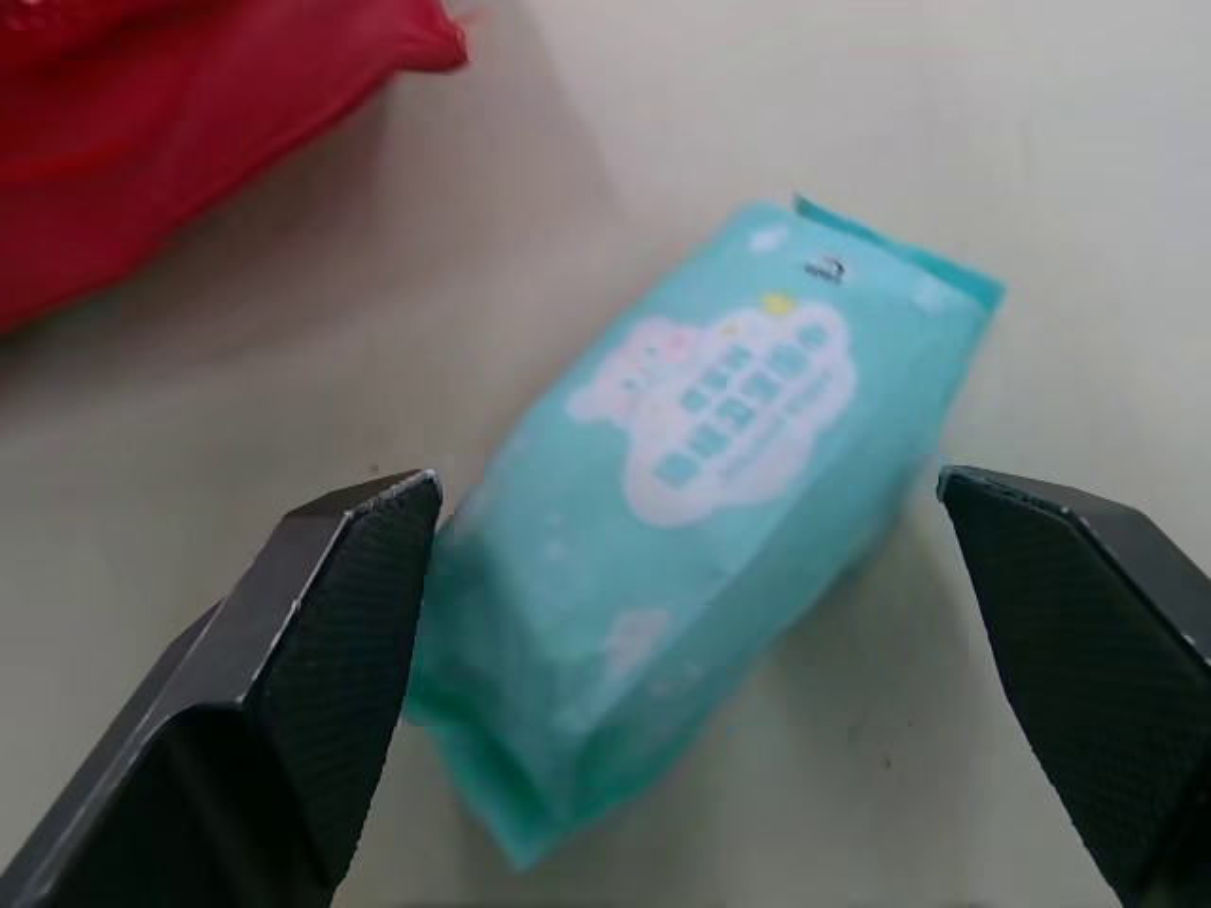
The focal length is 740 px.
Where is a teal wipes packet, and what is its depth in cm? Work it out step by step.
Pixel: (738, 439)
Opposite edges: (553, 387), (801, 615)
Size in the image = √((801 - 553)² + (615 - 387)²) = 337 px
Physical size ≈ 4.6 cm
Distance = focal length · physical size / size in the image = 740 · 4.6 / 337 = 10.1 cm
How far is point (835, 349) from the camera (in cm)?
10.3
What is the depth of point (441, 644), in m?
0.090
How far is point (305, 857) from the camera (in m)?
0.063
